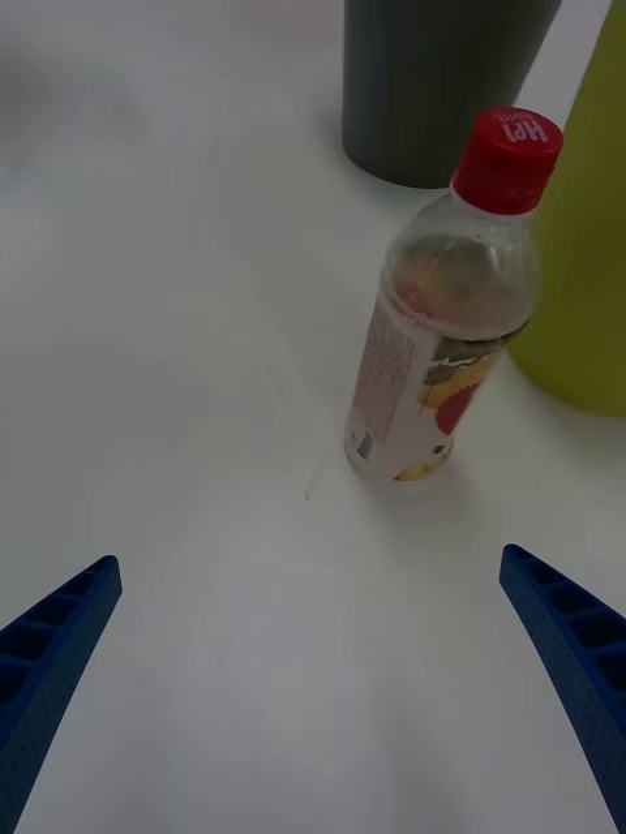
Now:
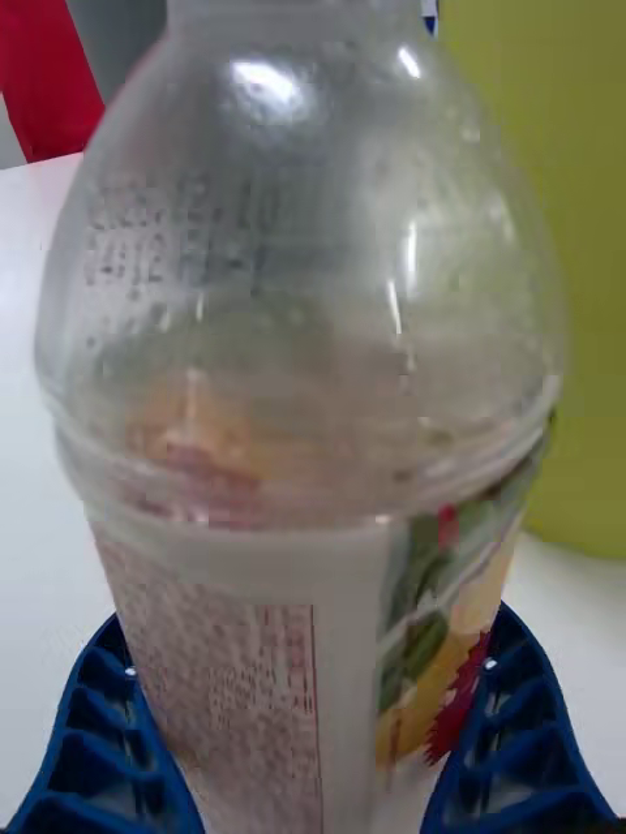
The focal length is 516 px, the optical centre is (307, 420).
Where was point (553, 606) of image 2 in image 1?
[523, 409]
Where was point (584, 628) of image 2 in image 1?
[534, 423]
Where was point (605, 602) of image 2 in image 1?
[551, 416]
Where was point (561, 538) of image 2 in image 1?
[544, 380]
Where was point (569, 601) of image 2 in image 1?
[533, 410]
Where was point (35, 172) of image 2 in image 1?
out of view
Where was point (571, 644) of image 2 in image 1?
[524, 427]
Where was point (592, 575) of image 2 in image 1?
[551, 403]
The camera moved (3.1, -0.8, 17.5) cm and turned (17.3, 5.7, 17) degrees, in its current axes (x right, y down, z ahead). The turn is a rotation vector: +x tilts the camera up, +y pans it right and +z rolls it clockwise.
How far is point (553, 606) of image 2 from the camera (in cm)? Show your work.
Match in image 1: (523, 409)
Lens distortion: small
Without the rotation = (523, 409) rotated by (-17.3, -5.7, -17) degrees = (480, 508)
Disparity in y = 508 - 606 = -98 px
Pixels from centre = 508 - 420 = 88 px
Depth = (focal length * move down - pixels from centre * move ahead) / disparity = (516 * (-0.8) - 88 * 17.5) / (-98) = (-412.8 - 1540) / (-98) = -1952.8 / (-98) = 19.9 cm
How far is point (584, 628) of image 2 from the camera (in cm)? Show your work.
Match in image 1: (534, 423)
Lens distortion: small
Without the rotation = (534, 423) rotated by (-17.3, -5.7, -17) degrees = (495, 518)
Disparity in y = 518 - 628 = -110 px
Pixels from centre = 518 - 420 = 98 px
Depth = (focal length * move down - pixels from centre * move ahead) / disparity = (516 * (-0.8) - 98 * 17.5) / (-110) = (-412.8 - 1715) / (-110) = -2127.8 / (-110) = 19.3 cm
